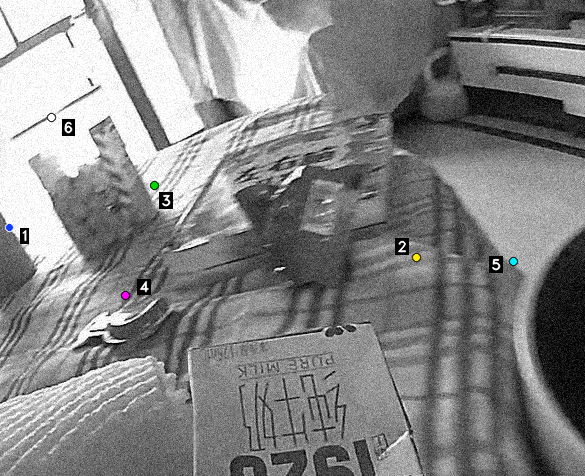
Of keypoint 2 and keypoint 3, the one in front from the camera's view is keypoint 2.
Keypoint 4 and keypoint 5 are 0.91m apart.
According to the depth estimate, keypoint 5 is 1.12m from the camera.
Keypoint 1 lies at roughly 0.57m from the camera.
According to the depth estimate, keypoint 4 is 0.42m from the camera.
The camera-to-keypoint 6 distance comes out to 0.48m.
